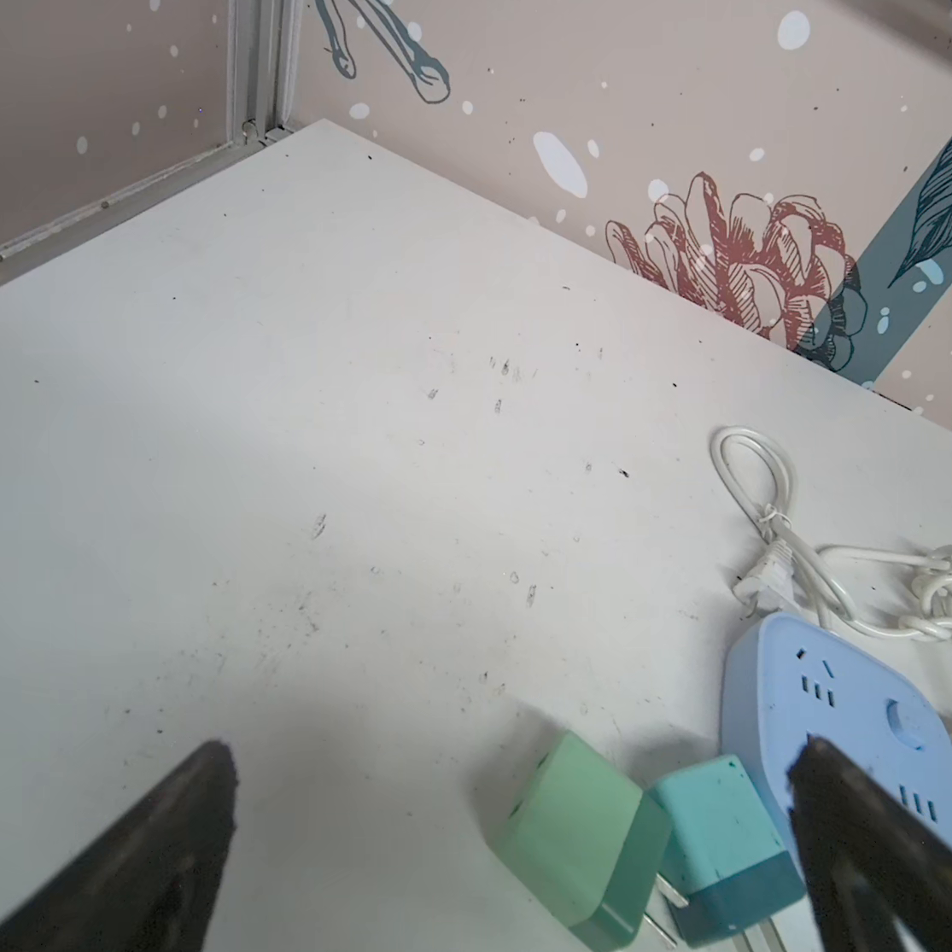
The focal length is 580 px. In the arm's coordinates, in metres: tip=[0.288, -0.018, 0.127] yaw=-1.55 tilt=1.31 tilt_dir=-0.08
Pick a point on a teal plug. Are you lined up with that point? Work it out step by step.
Teal plug: at (727, 865)
Where the gripper would land if lowered vertically: (361, 921)
Offset right in the image ≈ 0.111 m
Offset up in the image ≈ 0.014 m
Image right, in the arm's axes = (cos(yaw), sin(yaw)) = (cos(-1.55), sin(-1.55)) = (0.021, -1.000)
Image up, in the arm's axes = (-sin(yaw), cos(yaw)) = (1.000, 0.021)
Move = offset right * image right + offset up * image up = 0.111 * (0.021, -1.000) + 0.014 * (1.000, 0.021) = (0.016, -0.111) m
Goal = tip + move = (0.288, -0.018) + (0.016, -0.111) = (0.304, -0.129) m
Distance to move = sqrt(0.016^2 + (-0.111)^2) = 0.112 m
Lined up (within 0.02 m)? 0.112 >= 0.02, so no
